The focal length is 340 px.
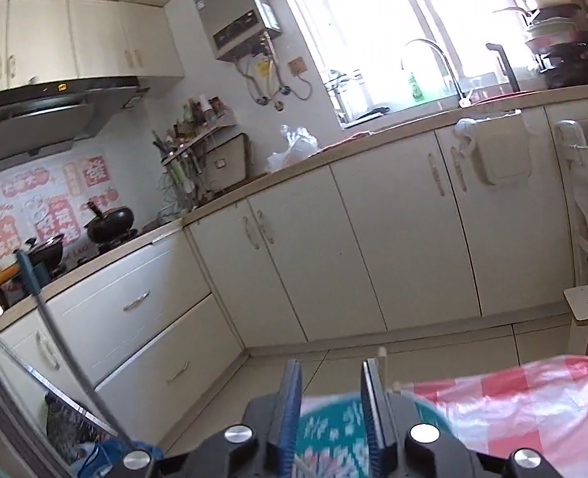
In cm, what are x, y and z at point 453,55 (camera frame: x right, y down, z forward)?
(72.3, -91.9, 131.3)

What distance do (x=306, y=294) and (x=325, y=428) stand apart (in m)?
1.150

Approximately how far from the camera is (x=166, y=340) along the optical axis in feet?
4.143

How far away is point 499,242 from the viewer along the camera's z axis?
37.10 inches

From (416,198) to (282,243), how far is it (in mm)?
546

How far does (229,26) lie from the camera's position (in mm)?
1510

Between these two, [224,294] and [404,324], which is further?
[224,294]

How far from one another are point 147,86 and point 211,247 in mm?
1028

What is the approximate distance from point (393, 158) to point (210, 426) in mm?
1224

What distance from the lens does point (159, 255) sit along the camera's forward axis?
1.360 metres

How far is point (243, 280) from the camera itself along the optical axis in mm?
1470

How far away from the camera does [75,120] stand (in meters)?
1.397

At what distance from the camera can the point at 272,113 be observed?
174.1 centimetres

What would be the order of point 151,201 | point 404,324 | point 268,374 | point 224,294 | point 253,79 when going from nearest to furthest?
point 404,324, point 268,374, point 224,294, point 253,79, point 151,201

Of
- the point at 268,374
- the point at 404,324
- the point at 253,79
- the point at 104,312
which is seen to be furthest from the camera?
the point at 253,79

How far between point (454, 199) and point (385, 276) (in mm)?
376

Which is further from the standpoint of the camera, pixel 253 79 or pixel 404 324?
pixel 253 79

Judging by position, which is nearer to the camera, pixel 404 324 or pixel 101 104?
pixel 404 324

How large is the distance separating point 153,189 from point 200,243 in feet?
2.652

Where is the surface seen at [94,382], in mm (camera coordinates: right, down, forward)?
(-717, 462, 945)

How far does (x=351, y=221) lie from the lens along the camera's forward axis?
1.164 m

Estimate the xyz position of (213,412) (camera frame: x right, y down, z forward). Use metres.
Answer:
(-0.362, 0.723, 1.269)

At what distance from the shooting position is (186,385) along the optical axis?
127.0cm
